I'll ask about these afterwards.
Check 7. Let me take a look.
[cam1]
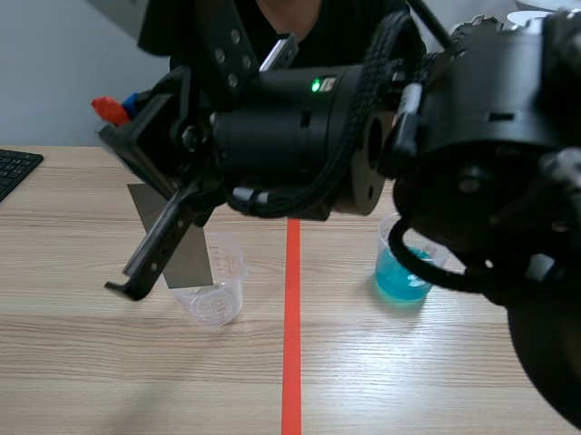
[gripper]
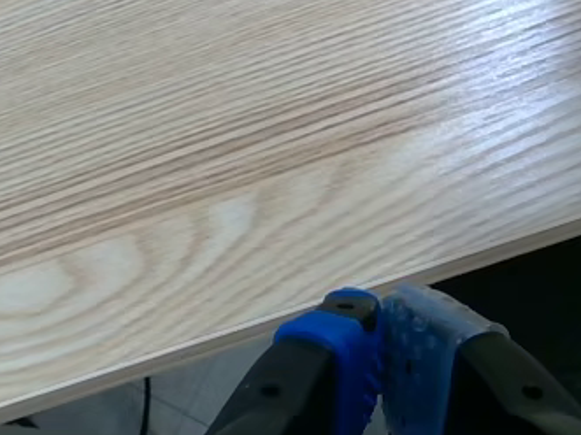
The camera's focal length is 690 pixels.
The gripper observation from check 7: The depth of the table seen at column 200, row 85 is 20 cm.
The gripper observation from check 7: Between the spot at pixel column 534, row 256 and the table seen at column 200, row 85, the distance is 26 cm.
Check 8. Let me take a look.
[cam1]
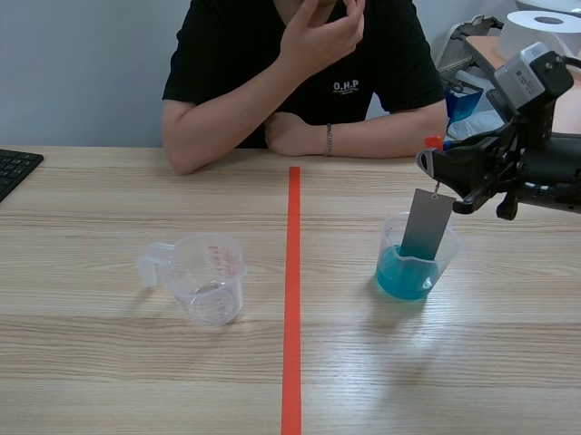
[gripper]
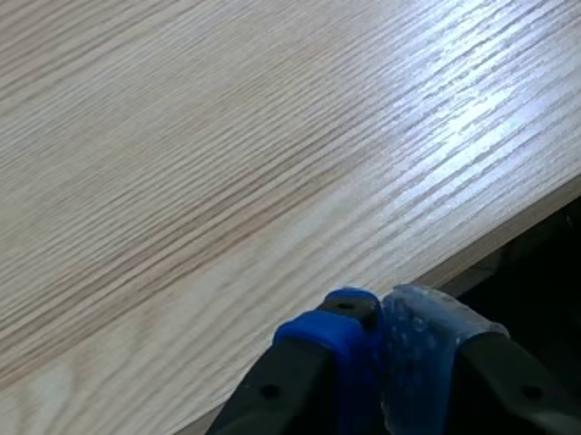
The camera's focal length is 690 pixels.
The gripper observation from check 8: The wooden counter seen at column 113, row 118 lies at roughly 22 cm from the camera.
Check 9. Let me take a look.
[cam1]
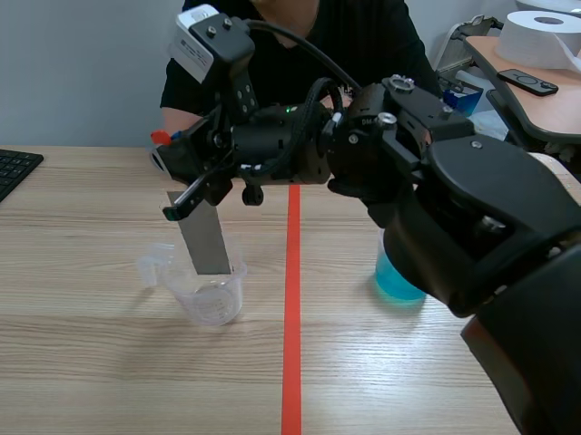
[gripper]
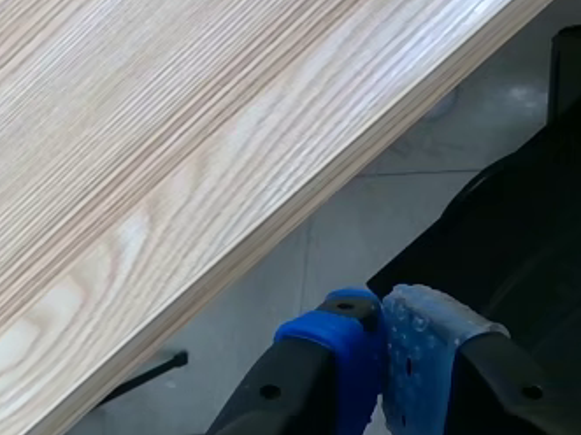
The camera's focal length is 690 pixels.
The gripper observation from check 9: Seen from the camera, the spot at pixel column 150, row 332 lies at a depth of 22 cm.
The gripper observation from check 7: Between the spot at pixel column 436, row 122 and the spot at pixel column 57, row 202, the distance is 11 cm.
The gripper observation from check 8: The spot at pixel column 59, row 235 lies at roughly 21 cm from the camera.
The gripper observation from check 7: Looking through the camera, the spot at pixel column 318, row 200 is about 18 cm away.
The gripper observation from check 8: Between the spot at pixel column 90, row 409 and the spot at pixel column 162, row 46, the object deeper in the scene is the spot at pixel column 162, row 46.
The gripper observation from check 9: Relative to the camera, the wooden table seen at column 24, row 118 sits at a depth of 27 cm.
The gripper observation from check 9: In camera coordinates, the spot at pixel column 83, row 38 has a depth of 27 cm.
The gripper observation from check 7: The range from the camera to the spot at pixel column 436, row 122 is 18 cm.
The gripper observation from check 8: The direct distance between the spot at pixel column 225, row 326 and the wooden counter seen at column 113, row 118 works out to 8 cm.
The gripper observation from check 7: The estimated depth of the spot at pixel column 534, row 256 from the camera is 39 cm.
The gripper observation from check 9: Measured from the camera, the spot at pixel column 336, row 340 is 10 cm away.
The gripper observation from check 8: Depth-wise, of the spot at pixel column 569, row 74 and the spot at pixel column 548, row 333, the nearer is the spot at pixel column 569, row 74.
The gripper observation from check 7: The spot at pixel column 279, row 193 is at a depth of 19 cm.
